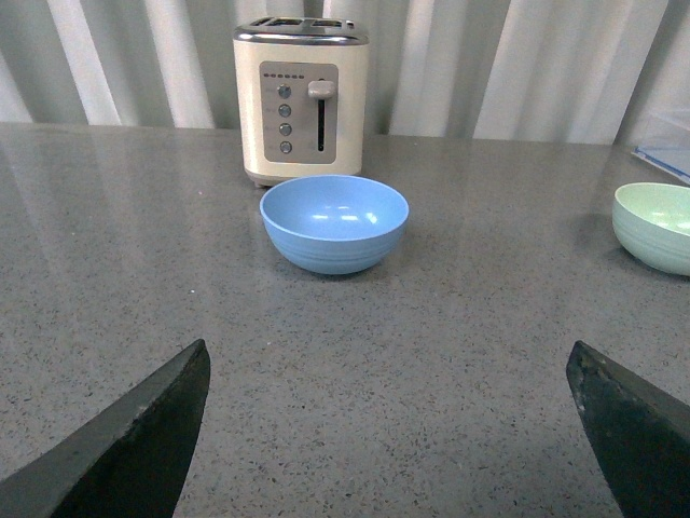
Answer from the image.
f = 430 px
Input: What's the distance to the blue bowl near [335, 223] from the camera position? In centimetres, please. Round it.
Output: About 45 cm
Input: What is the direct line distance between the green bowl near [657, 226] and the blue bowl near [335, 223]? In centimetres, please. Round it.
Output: About 30 cm
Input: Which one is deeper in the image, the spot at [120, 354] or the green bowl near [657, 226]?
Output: The green bowl near [657, 226]
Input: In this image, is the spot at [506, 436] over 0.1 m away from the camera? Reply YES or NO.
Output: YES
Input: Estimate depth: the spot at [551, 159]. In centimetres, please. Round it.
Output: About 72 cm
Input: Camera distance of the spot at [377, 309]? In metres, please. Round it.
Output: About 0.35 m
